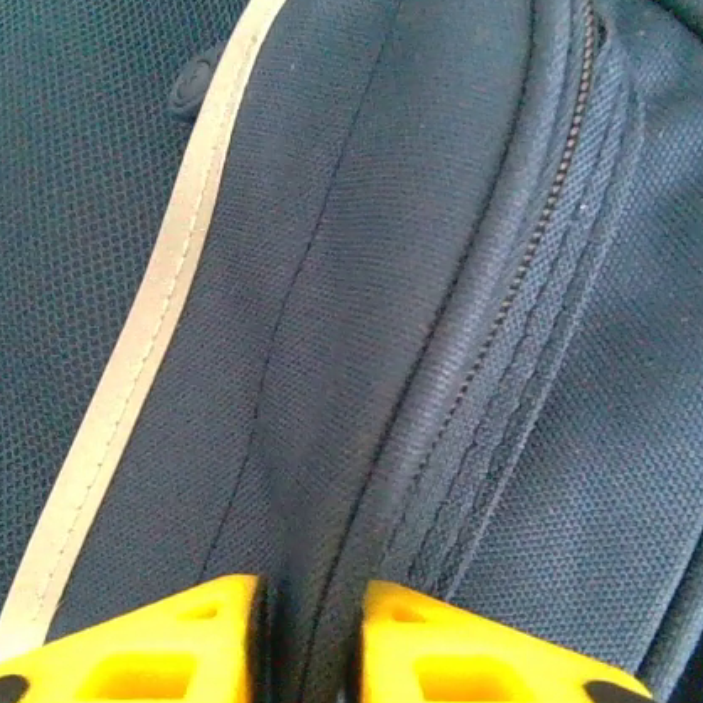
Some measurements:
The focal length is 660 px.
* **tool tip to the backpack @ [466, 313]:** 2 inches
